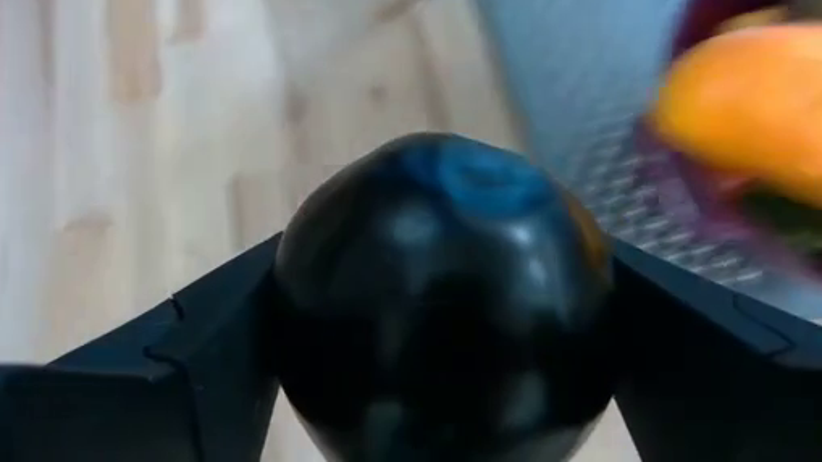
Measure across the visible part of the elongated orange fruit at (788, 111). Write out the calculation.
Actual span ≈ 5.1 cm
Edge pixels: (781, 192), (797, 23)
Span in pixels = sqrt((797 - 781)^2 + (192 - 23)^2) = 170 px
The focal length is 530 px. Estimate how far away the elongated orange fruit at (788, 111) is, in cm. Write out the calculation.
Depth = focal length * actual span / span in pixels = 530 * 5.1 / 170 = 15.9 cm
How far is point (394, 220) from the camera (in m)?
0.070
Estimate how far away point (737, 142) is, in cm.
15.9
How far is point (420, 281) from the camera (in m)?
0.067
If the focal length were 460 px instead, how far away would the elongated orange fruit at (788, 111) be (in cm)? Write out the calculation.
Depth = focal length * actual span / span in pixels = 460 * 5.1 / 170 = 13.8 cm
